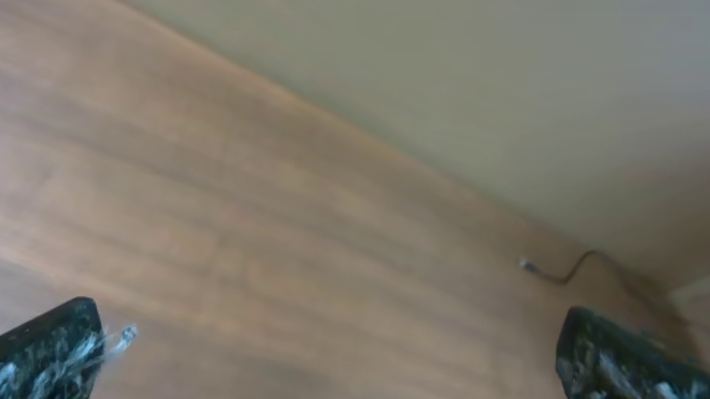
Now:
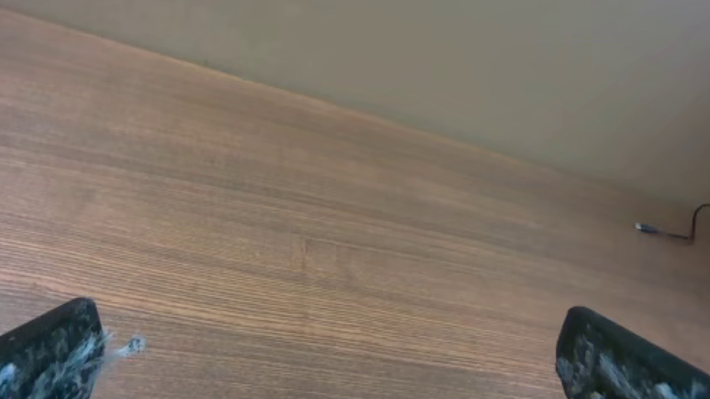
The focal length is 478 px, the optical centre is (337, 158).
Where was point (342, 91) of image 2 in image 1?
[305, 83]
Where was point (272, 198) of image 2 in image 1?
[204, 193]
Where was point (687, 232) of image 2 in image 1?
[564, 275]
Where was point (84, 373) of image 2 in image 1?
on the gripper
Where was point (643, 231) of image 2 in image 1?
[525, 268]
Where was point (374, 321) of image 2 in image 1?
[252, 319]
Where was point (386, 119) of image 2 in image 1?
[339, 117]
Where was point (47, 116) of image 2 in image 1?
[25, 81]
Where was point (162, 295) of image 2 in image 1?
[88, 275]
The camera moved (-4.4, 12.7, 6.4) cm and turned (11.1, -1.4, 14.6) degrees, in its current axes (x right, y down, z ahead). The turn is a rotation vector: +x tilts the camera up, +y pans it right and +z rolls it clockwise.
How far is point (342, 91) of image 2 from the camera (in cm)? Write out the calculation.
Same point in image 1: (305, 83)
Lens distortion: small
Corrected for the turn = (305, 83) rotated by (-11.1, 1.4, -14.6) degrees = (311, 184)
Parallax in y = 184 − 91 = 93 px
Pixels from centre = 184 − 158 = 26 px
Depth = (focal length × move down − pixels from centre × move ahead) / parallax = (478 × 12.7 − 26 × 6.4) / 93 = (6070.6 − 166.4) / 93 = 5904.2 / 93 = 63.5 cm
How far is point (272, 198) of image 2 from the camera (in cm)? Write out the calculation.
Same point in image 1: (204, 193)
Lens distortion: small
Corrected for the turn = (204, 193) rotated by (-11.1, 1.4, -14.6) degrees = (237, 320)
Parallax in y = 320 − 198 = 122 px
Pixels from centre = 320 − 158 = 162 px
Depth = (focal length × move down − pixels from centre × move ahead) / parallax = (478 × 12.7 − 162 × 6.4) / 122 = (6070.6 − 1036.8) / 122 = 5033.8 / 122 = 41.3 cm
